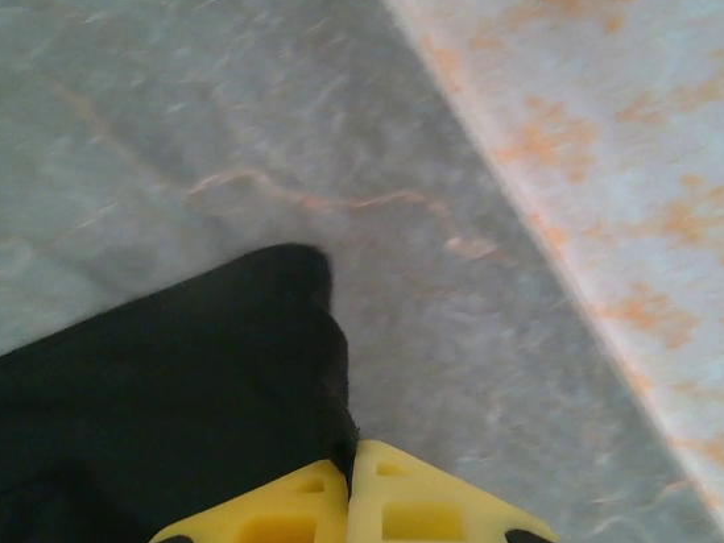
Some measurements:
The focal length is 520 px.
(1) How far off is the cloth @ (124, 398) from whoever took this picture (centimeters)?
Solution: Roughly 24.1 cm from the viewpoint.
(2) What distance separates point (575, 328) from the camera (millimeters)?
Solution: Maybe 370 mm.
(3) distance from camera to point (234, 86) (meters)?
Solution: The depth is 0.268 m.
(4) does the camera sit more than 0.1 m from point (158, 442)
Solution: Yes.
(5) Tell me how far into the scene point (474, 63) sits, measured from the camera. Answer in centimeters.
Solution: Somewhere near 31.3 cm.
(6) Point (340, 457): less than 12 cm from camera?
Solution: Yes.
